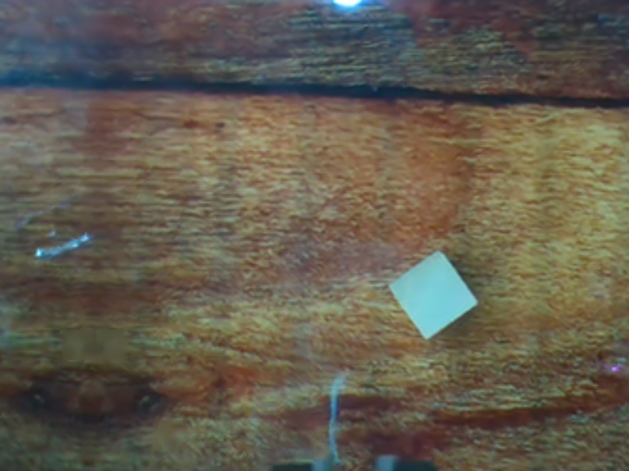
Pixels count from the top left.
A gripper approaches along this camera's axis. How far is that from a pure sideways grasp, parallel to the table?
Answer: about 86°
